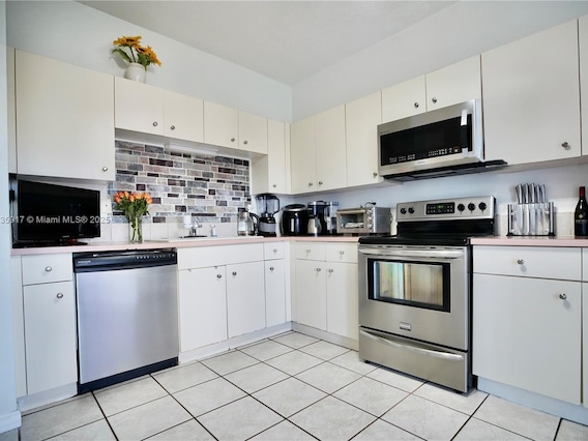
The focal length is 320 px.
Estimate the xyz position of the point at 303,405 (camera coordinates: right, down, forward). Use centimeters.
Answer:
(6, 108, 185)

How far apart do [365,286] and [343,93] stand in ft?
7.18

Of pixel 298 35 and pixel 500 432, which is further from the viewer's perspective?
pixel 298 35

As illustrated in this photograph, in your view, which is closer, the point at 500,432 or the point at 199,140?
the point at 500,432

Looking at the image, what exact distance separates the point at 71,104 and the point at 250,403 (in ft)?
7.64

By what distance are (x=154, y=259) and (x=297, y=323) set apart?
1.53 m

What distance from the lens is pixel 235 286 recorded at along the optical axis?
282 centimetres

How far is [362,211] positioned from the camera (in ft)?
9.19

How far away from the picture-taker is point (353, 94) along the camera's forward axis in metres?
3.38

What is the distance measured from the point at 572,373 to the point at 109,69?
3.77 meters

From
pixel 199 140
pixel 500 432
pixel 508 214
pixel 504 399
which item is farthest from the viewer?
pixel 199 140

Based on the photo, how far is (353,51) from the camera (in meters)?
3.27

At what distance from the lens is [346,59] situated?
11.2 feet

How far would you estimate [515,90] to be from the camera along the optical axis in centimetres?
199

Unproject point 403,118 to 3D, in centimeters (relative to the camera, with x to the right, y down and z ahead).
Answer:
(88, -82, 251)

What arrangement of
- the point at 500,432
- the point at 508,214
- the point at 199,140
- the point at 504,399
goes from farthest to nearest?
the point at 199,140 → the point at 508,214 → the point at 504,399 → the point at 500,432

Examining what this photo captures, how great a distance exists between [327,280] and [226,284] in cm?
89

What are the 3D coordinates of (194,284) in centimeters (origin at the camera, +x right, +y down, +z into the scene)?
(-80, 51, 258)

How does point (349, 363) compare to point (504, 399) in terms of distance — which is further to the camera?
point (349, 363)

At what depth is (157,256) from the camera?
238 cm

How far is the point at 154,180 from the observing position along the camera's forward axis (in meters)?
2.95

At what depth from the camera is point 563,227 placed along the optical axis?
201 cm

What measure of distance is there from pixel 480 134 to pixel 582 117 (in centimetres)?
53
